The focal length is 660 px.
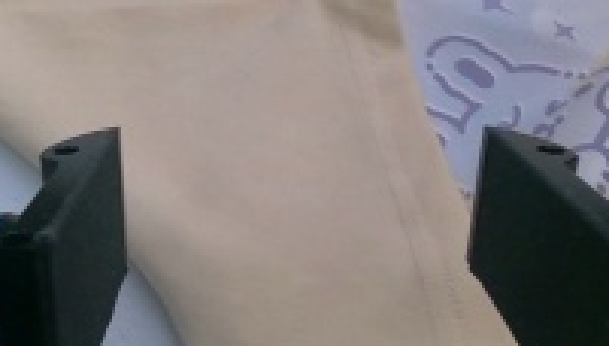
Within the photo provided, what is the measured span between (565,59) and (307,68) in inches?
3.24

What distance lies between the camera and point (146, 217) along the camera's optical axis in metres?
0.176

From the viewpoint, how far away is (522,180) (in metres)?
0.097

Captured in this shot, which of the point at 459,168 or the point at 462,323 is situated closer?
the point at 462,323

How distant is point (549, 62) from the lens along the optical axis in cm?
21.8

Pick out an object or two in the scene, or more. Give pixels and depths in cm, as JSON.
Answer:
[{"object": "folded sleeve", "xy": [283, 110], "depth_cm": 20.2}]

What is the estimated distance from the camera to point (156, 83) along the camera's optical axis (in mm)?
207

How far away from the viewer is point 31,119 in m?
0.195

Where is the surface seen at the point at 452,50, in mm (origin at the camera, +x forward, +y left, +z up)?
(223, -49, 41)

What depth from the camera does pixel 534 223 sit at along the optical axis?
3.67 inches

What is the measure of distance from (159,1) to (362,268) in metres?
0.118

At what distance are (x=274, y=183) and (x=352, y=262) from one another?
1.24 inches

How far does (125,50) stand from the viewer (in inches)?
8.37

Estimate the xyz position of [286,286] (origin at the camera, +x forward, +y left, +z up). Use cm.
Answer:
(17.0, 0.5, -2.9)

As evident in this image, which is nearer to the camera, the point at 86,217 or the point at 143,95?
the point at 86,217

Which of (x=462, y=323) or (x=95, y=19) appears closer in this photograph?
(x=462, y=323)

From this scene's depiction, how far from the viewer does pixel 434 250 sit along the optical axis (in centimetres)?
18.2

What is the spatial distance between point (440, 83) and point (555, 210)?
5.22 inches
